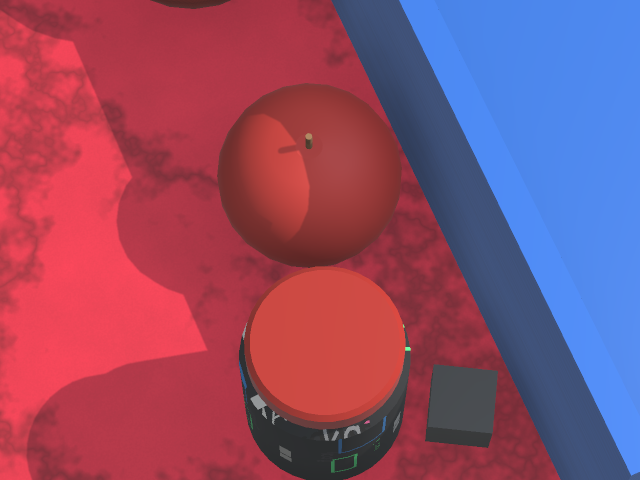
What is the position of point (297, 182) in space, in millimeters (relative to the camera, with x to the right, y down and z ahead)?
(-8, -21, 827)

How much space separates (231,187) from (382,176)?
0.057m

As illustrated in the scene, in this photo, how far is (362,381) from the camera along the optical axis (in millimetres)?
770

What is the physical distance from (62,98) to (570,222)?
21.1 cm

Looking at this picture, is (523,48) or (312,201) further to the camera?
(523,48)

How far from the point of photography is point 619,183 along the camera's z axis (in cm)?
89.1

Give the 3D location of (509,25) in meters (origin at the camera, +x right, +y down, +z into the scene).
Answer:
(0.077, -0.088, 0.912)

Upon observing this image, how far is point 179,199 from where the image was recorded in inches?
35.13

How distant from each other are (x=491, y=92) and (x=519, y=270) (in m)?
0.146

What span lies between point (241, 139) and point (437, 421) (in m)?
0.129

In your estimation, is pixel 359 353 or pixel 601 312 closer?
pixel 359 353

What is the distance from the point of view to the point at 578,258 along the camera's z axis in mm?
881

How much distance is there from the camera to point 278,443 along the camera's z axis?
0.811 m

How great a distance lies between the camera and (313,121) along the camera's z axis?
83.4cm

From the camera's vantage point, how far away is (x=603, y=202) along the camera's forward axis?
2.914 ft

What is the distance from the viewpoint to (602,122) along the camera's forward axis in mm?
899

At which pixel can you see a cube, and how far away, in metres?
[461, 406], 0.841 metres
